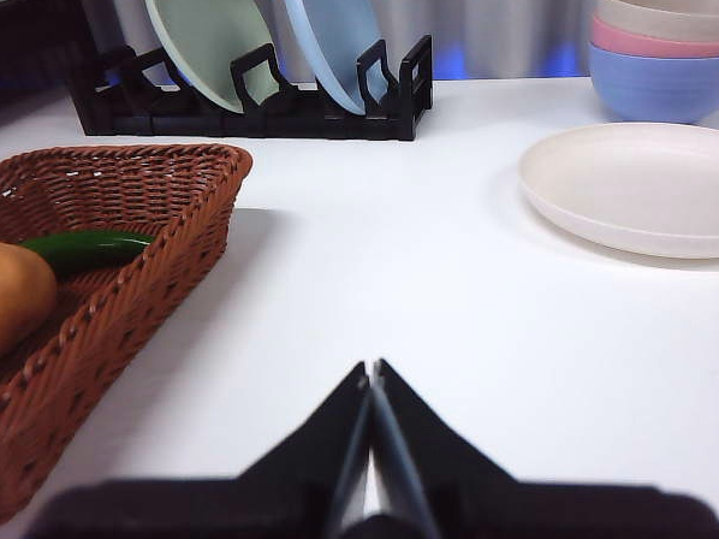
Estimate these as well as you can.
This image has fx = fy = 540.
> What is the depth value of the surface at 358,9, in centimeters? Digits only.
61.8
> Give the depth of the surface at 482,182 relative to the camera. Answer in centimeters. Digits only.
45.9
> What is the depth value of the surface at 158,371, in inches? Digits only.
11.6
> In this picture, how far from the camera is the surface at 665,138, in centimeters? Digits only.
45.7
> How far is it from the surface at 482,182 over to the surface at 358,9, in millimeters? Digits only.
292
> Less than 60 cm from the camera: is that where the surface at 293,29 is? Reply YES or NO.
YES.
